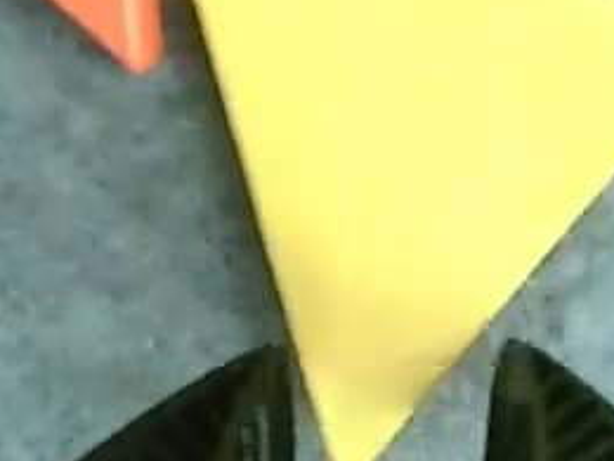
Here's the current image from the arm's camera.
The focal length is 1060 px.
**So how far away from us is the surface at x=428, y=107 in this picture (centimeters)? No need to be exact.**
Approximately 11 centimeters.

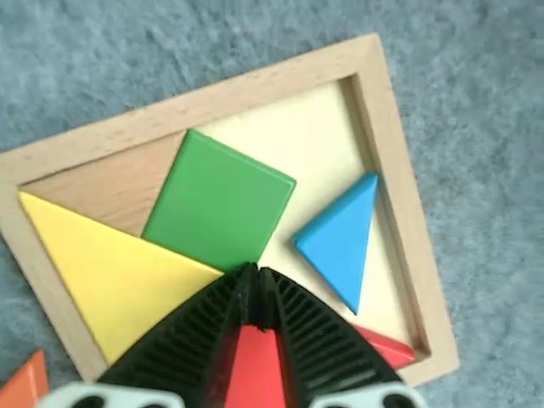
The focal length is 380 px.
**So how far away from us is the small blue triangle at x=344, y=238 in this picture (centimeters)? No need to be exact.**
Approximately 12 centimeters.

